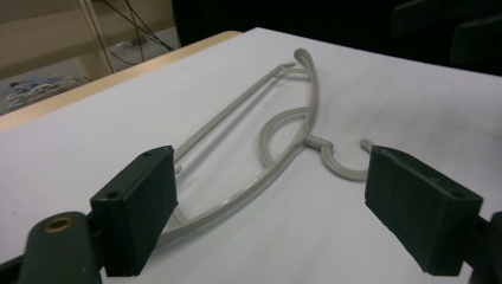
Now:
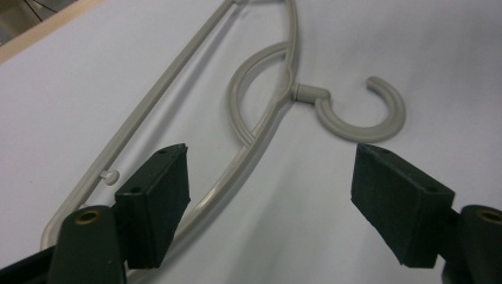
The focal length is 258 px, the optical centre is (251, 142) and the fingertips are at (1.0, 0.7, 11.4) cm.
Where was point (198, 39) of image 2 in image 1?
[244, 97]
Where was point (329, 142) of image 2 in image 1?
[328, 177]
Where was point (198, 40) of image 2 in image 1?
[243, 98]
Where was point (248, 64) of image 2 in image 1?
[277, 117]
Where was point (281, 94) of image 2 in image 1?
[298, 139]
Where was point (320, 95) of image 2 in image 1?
[325, 144]
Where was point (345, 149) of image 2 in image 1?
[340, 184]
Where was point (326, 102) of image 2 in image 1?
[329, 150]
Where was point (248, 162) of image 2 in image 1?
[268, 179]
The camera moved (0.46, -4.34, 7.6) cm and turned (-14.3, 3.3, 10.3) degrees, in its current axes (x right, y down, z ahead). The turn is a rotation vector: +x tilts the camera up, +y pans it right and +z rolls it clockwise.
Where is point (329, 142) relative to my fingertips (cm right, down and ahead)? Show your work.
In image 1: (328, 177)
Lens distortion: small
With the camera's turn undone = (328, 177) rotated by (14.3, -3.3, -10.3) degrees = (312, 100)
Parallax in y = 100 - 142 = -42 px
Pixels from centre = 100 - 142 = -42 px
Depth = (focal length * move down - pixels from centre * move ahead) / parallax = (258 * (-4.34) - (-42) * 7.6) / (-42) = (-1119.72 - (-319.2)) / (-42) = -800.52 / (-42) = 19.1 cm
Right of the camera = (x - centre x) * depth / focal length = (329 - 251) * 19.1 / 258 = 5.8 cm
Down from the camera = (y - centre y) * depth / focal length = (142 - 142) * 19.1 / 258 = 0.0 cm
From the fingertips = (right, down, depth) - fingertips = (5.8, 0.0, 19.1) - (1.0, 0.7, 11.4) = (4.8, -0.7, 7.7) cm
Between the fingers? no
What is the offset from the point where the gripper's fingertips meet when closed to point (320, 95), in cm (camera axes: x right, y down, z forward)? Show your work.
In image 1: (325, 144)
Lens distortion: small
With the camera's turn undone = (325, 144) rotated by (14.3, -3.3, -10.3) degrees = (305, 67)
Parallax in y = 67 - 95 = -28 px
Pixels from centre = 67 - 142 = -75 px
Depth = (focal length * move down - pixels from centre * move ahead) / parallax = (258 * (-4.34) - (-75) * 7.6) / (-28) = (-1119.72 - (-570)) / (-28) = -549.72 / (-28) = 19.6 cm
Right of the camera = (x - centre x) * depth / focal length = (320 - 251) * 19.6 / 258 = 5.2 cm
Down from the camera = (y - centre y) * depth / focal length = (95 - 142) * 19.6 / 258 = -3.6 cm
From the fingertips = (right, down, depth) - fingertips = (5.2, -3.6, 19.6) - (1.0, 0.7, 11.4) = (4.2, -4.3, 8.2) cm
Between the fingers? no
